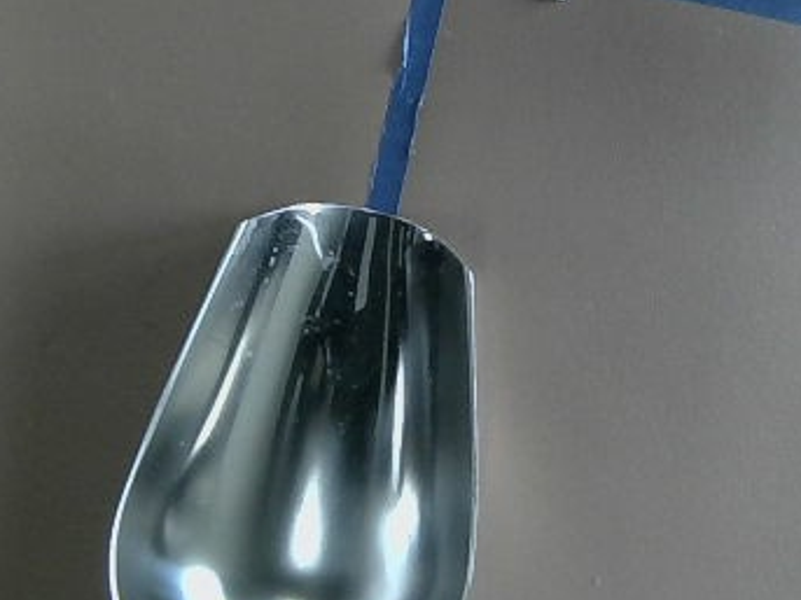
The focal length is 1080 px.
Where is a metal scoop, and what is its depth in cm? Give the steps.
Position in the image: (295, 524)
Endpoints: (138, 459), (470, 570)
Size in pixels = sqrt((470 - 138)^2 + (570 - 459)^2) = 350 px
Physical size ≈ 9.8 cm
Distance from the camera = focal length * physical size / size in pixels = 1080 * 9.8 / 350 = 30.2 cm
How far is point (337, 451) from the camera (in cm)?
31.1
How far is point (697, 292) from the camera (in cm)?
33.6
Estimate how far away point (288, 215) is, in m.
0.323
